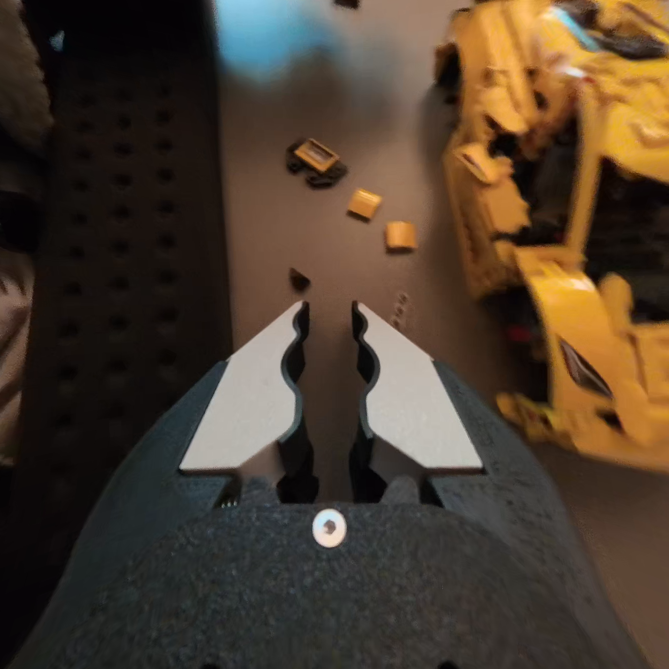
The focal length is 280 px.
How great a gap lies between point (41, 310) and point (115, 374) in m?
0.054

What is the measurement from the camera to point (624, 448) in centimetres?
11.5

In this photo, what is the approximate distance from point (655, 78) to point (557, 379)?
0.130 metres

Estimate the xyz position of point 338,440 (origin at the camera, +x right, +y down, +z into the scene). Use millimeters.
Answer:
(2, 55, 145)

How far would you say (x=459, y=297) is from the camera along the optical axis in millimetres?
164

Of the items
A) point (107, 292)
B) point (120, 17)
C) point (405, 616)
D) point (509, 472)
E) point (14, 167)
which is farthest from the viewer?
point (120, 17)

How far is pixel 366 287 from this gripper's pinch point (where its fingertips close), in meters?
0.027

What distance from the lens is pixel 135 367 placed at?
13.5cm

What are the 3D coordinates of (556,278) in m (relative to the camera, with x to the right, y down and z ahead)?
(0.092, -0.023, 0.117)

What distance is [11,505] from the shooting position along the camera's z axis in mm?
120

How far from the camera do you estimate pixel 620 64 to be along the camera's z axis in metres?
0.117

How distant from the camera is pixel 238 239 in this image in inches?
6.85

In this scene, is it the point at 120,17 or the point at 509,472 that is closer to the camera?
the point at 509,472

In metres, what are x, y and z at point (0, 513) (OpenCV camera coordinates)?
(-0.149, 0.080, 0.125)

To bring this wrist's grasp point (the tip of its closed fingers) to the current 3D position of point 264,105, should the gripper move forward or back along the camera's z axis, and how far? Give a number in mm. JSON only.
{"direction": "forward", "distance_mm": 48}

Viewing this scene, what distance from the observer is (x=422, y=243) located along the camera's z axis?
0.567 ft

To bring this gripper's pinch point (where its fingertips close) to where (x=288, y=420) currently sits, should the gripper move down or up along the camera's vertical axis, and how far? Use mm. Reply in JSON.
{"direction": "down", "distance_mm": 38}

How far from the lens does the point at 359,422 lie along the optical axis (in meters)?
0.078

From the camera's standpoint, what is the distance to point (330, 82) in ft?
0.672

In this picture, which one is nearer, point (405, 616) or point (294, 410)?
point (405, 616)

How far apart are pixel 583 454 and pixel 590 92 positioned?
0.531 ft

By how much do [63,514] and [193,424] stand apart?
105 mm

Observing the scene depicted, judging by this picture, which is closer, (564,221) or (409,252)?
(564,221)

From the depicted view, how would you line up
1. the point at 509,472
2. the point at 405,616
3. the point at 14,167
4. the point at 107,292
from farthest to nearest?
1. the point at 14,167
2. the point at 107,292
3. the point at 509,472
4. the point at 405,616

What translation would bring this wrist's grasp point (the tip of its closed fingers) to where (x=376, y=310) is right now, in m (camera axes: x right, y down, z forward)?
(0.025, 0.002, 0.010)

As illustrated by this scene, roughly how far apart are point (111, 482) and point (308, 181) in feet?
0.601

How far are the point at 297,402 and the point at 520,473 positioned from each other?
0.055m
